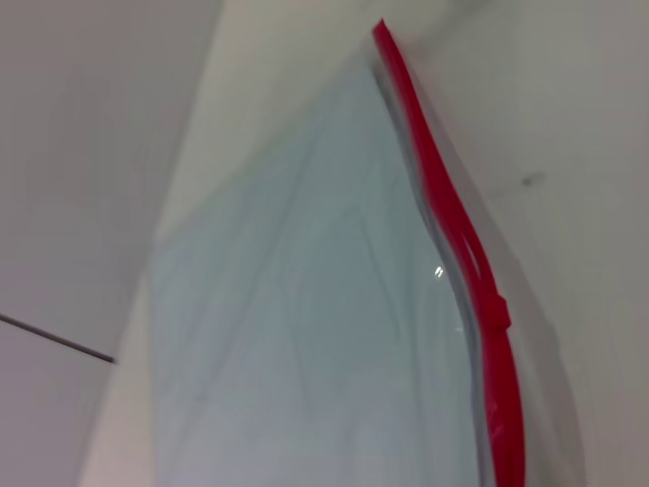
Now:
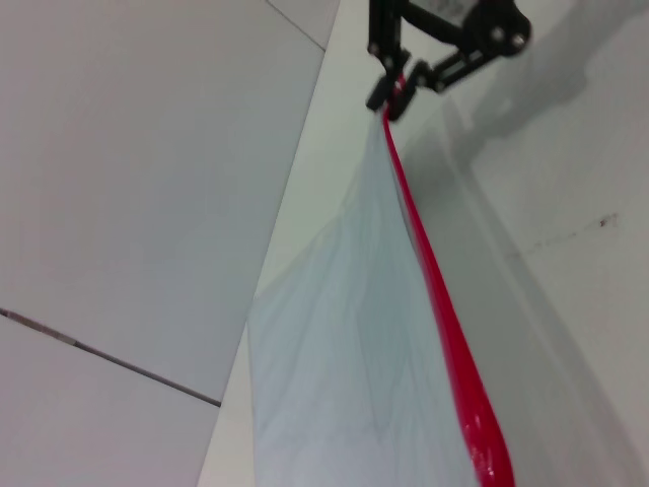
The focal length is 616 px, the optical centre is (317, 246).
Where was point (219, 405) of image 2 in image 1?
[111, 361]
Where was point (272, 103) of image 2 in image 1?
[175, 28]
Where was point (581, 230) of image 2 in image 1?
[510, 189]
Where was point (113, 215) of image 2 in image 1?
out of view
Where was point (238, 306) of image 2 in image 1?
[135, 254]
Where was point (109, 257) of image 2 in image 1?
out of view
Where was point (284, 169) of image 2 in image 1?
[188, 104]
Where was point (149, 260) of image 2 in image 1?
[29, 200]
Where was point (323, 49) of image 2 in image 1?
out of view
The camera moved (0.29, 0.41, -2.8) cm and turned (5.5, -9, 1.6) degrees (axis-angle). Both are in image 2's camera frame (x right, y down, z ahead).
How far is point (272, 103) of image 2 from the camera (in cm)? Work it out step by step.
Match in image 1: (175, 28)
Lens distortion: small
Without the rotation = (175, 28) rotated by (-5.5, 9, -1.6) degrees = (272, 99)
Disparity in y = 99 − 103 = -4 px, too small to triangulate
Depth by eye ≈ 54.6 cm
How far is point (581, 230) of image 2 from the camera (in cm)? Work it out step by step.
Match in image 1: (510, 189)
Lens distortion: small
Without the rotation = (510, 189) rotated by (-5.5, 9, -1.6) degrees = (621, 240)
Disparity in x = 621 − 581 = 40 px
Pixels from centre = 621 − 317 = 304 px
Depth = (focal length × move right − pixels from centre × move ahead) ÷ disparity = (616 × 0.29 − 304 × (-2.8)) ÷ 40 = (178.64 − (-851.2)) ÷ 40 = 1029.84 ÷ 40 = 25.7 cm
